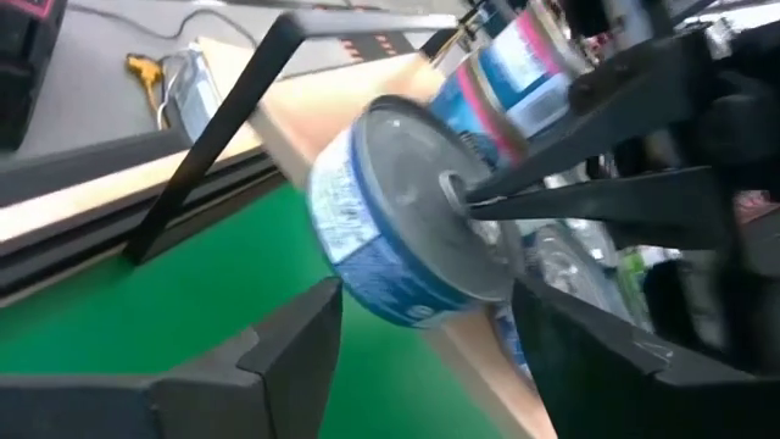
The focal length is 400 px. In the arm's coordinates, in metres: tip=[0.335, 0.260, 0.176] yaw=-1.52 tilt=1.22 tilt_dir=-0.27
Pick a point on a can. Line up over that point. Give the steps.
Can: at (390, 232)
Where the gripper would land: (195, 432)
Offset right in the picture ≈ -0.012 m (measured parallel to the ground, though from here the point appears right of the landing spot)
Offset up in the picture ≈ 0.018 m
Picture right, in the arm's axes = (cos(yaw), sin(yaw)) = (cos(-1.52), sin(-1.52)) = (0.051, -0.999)
Picture up, in the arm's axes = (-sin(yaw), cos(yaw)) = (0.999, 0.051)
Move = offset right × picture right + offset up × picture up = -0.012 × (0.051, -0.999) + 0.018 × (0.999, 0.051) = (0.017, 0.013) m
Goal = tip + move = (0.335, 0.260) + (0.017, 0.013) = (0.352, 0.273) m
Length of the move = √(0.017² + 0.013²) = 0.021 m
Lined up before the move (within 0.02 m)? 0.021 ≥ 0.02, so no
